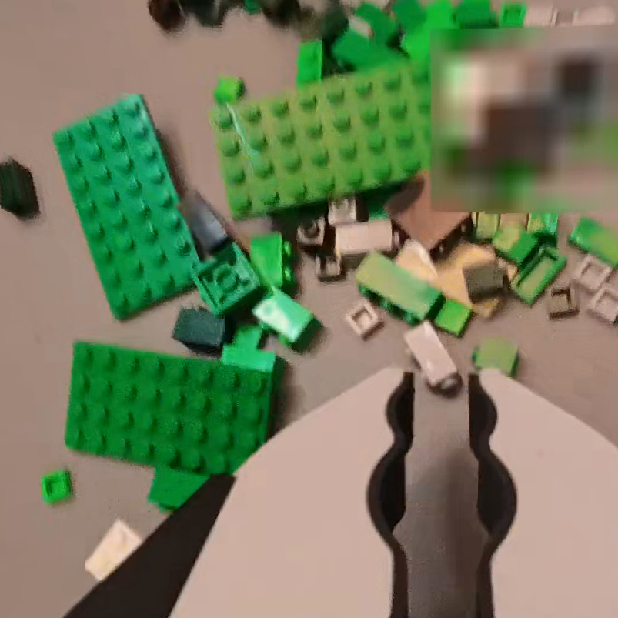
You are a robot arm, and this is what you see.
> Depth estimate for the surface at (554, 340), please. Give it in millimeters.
156 mm
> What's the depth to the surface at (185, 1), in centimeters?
23.9 cm
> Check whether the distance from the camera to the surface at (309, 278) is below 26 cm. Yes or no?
yes
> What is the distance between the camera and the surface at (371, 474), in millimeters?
92 mm
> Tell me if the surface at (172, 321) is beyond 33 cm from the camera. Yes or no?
no
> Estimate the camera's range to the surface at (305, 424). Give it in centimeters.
10.8 cm
